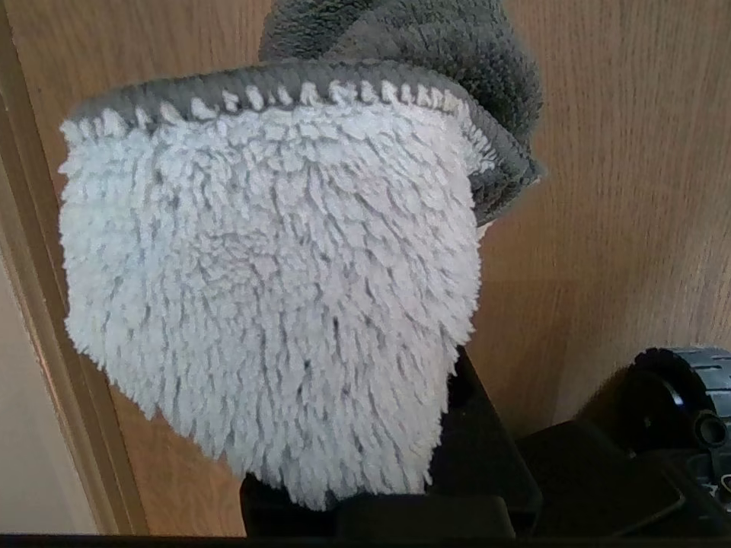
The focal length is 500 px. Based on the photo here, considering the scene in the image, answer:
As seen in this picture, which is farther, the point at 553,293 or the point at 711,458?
the point at 553,293

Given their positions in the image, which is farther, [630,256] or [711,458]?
[630,256]

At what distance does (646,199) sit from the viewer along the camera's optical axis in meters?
0.47

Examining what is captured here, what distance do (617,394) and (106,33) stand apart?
0.59 metres

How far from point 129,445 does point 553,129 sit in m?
0.56

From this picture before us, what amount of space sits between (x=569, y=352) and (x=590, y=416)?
0.09 m

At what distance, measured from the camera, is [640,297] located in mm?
498

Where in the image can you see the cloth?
(267,289)

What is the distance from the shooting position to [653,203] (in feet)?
1.53

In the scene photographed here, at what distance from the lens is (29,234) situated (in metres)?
0.43

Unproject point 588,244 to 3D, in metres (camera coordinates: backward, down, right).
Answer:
(-0.479, -0.027, 0.205)

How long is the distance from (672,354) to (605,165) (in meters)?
0.17

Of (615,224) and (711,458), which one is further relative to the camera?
(615,224)

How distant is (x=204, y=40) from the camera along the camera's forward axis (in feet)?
1.30

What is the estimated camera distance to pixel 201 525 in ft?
1.94

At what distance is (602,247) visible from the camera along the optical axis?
0.48 metres

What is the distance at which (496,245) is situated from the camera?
479 mm

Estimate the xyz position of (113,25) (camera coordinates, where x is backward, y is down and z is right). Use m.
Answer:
(-0.392, -0.206, -0.208)
